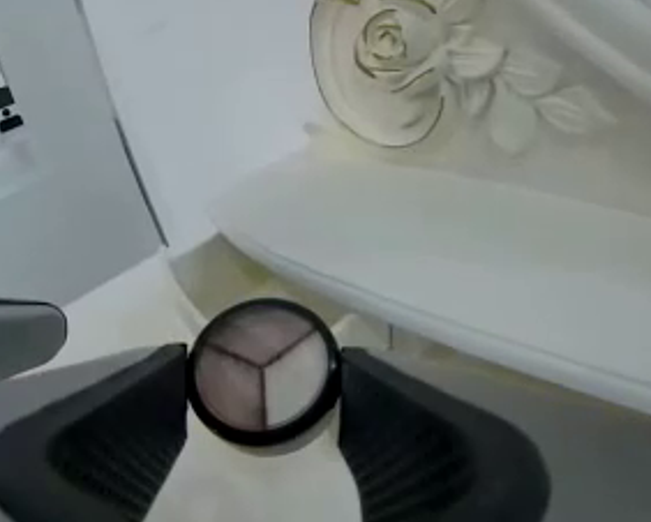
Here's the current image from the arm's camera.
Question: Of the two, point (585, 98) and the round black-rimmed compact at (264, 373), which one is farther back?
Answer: point (585, 98)

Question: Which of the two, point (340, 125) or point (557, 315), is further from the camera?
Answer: point (340, 125)

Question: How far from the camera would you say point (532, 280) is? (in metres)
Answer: 0.16 metres

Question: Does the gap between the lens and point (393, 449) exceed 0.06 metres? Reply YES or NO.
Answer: YES

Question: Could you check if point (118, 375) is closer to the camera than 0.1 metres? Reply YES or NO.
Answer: YES

